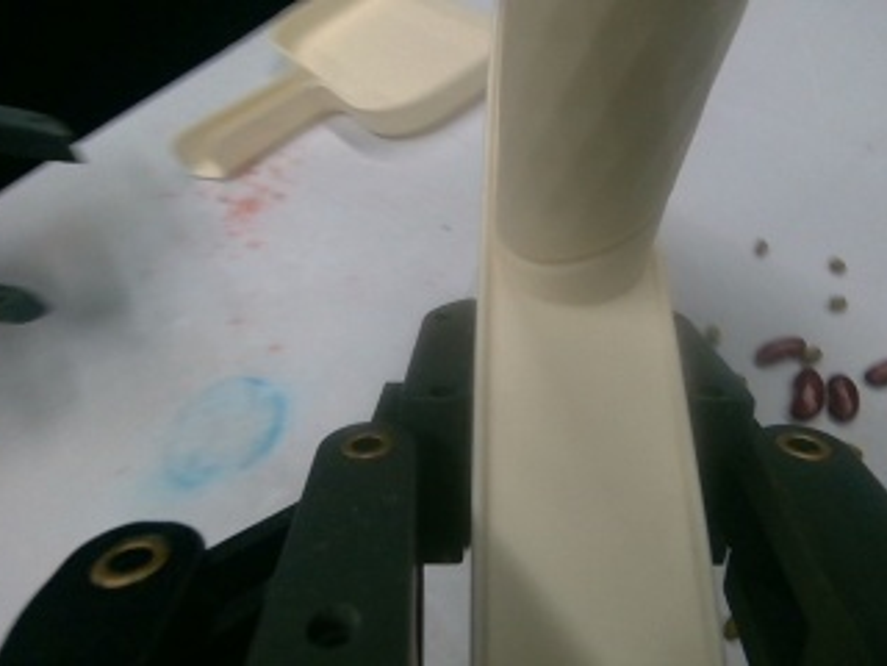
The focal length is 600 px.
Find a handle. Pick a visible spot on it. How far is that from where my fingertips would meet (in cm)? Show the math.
Where the fingertips would meet: at (547, 379), depth ≈ 11.2 cm
Handle: at (231, 140), depth ≈ 30.9 cm
Forward = object depth - fingertip depth = 30.9 - 11.2 = 19.7 cm
Right of the fingertips ≈ -14.7 cm
Down from the fingertips ≈ -10.9 cm
Distance = sqrt(forward^2 + right^2 + down^2) = sqrt(19.7^2 + (-14.7)^2 + (-10.9)^2) = 26.9 cm
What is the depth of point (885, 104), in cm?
22.5
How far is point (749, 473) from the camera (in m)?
0.071
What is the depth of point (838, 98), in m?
0.234
